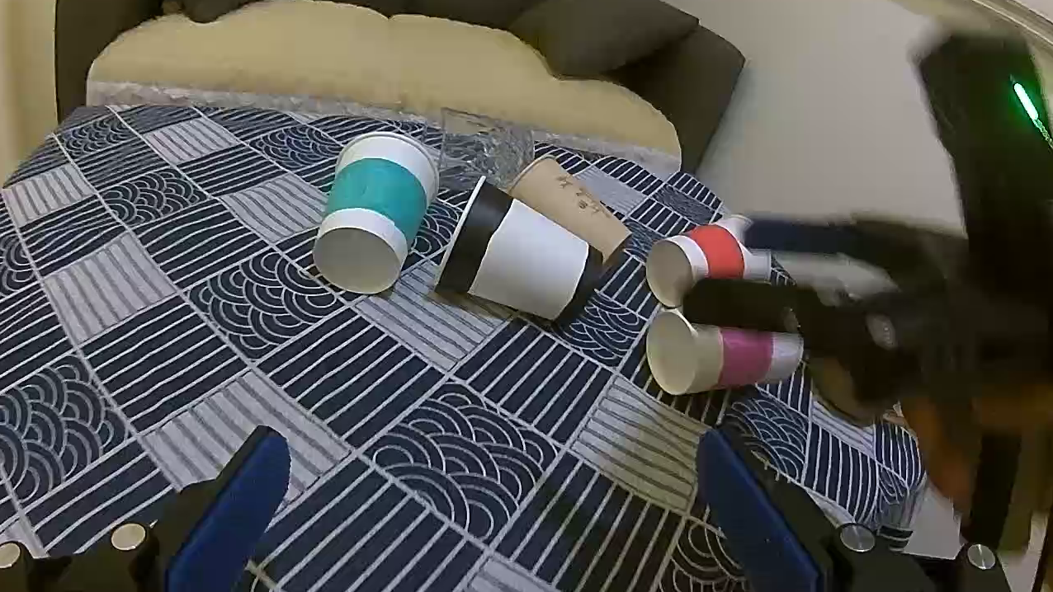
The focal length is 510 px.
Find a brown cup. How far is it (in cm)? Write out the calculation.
Position in the image: (573, 208)
Opposite edges: (524, 170), (622, 244)
Size in the image = sqrt((622 - 524)^2 + (244 - 170)^2) = 123 px
True size: about 8.8 cm
Depth = focal length * true size / size in the image = 510 * 8.8 / 123 = 36.5 cm
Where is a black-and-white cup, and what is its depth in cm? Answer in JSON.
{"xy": [519, 257], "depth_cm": 29.8}
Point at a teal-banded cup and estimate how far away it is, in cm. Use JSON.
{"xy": [375, 220], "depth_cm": 27.9}
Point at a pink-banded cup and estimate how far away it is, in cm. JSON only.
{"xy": [721, 356], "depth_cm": 28.3}
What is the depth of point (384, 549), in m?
0.188
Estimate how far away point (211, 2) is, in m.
0.730
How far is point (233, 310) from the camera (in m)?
0.265
